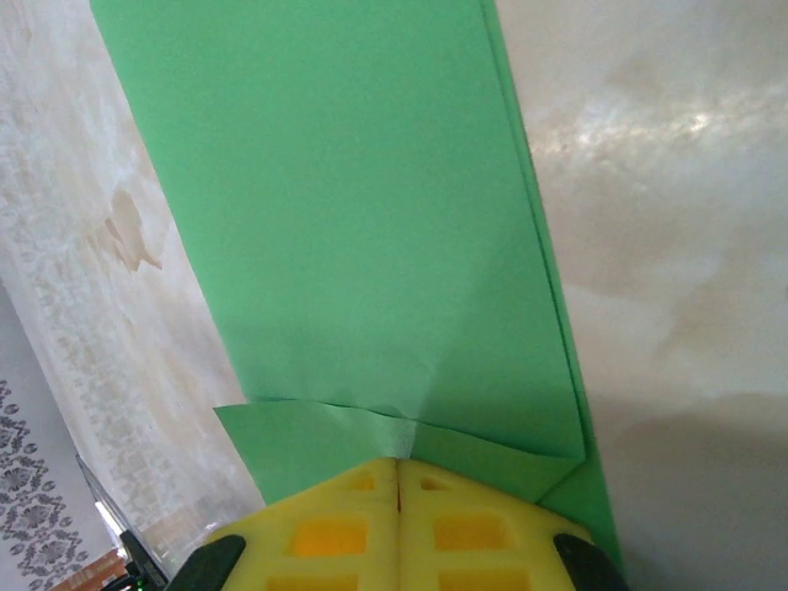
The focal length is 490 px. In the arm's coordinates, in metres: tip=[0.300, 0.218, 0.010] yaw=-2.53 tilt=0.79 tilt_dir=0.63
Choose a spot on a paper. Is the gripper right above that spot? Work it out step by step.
Paper: at (337, 148)
Where the gripper would land: (404, 478)
Error right in the picture ~ -0.013 m
Error up in the picture ~ 0.060 m
Picture right, in the arm's axes = (cos(yaw), sin(yaw)) = (cos(-2.53), sin(-2.53)) = (-0.819, -0.574)
Picture up, in the arm's axes = (-sin(yaw), cos(yaw)) = (0.574, -0.819)
Move = error right * picture right + error up * picture up = -0.013 * (-0.819, -0.574) + 0.060 * (0.574, -0.819) = (0.045, -0.042) m
New position = tip + move = (0.300, 0.218) + (0.045, -0.042) = (0.345, 0.176) m
Distance to move = sqrt(0.045**2 + (-0.042)**2) = 0.062 m
Lined up (within 0.02 m)? 0.062 >= 0.02, so no
